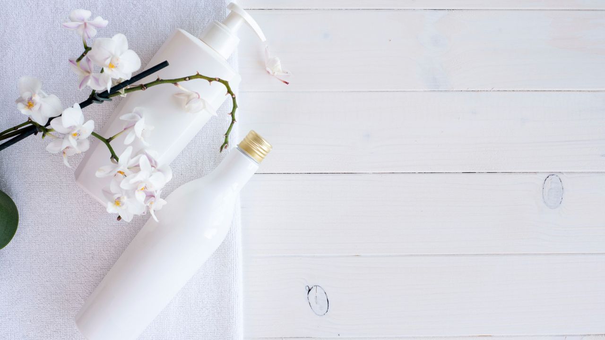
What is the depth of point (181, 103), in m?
0.402
